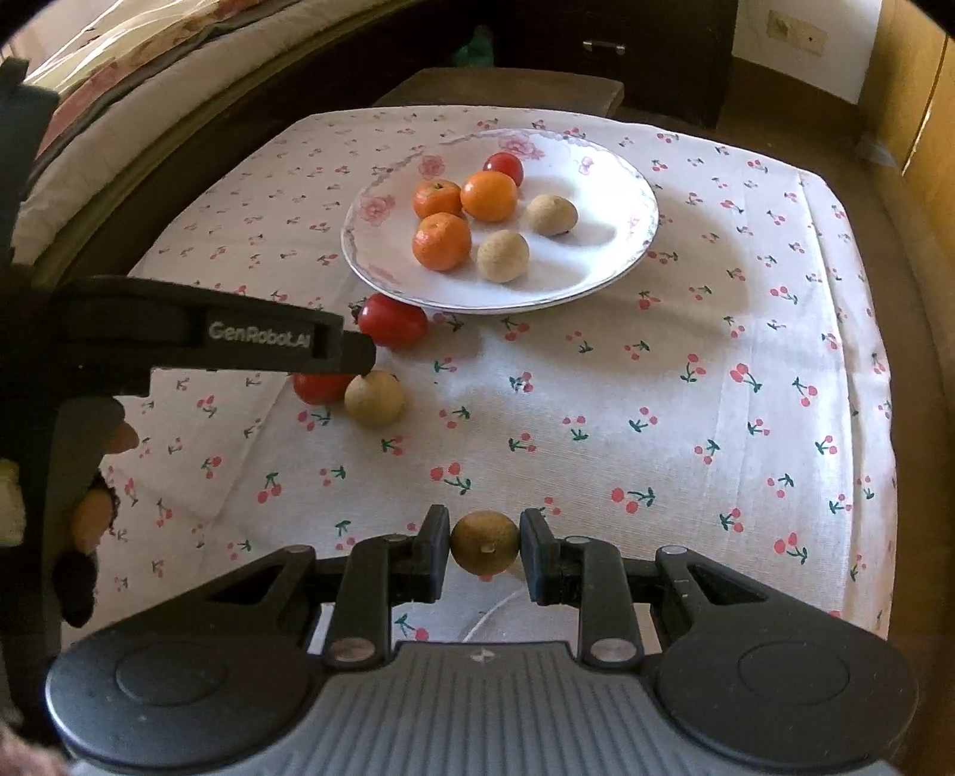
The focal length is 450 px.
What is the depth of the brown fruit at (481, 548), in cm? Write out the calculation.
Actual size ≈ 2.1 cm
Opposite edges: (471, 574), (497, 512)
Size in pixels = sqrt((497 - 471)^2 + (574 - 512)^2) = 67 px
Distance from the camera = focal length * actual size / size in pixels = 450 * 2.1 / 67 = 14.1 cm
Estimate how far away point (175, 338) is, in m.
0.081
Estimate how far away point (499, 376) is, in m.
0.216
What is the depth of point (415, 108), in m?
0.377
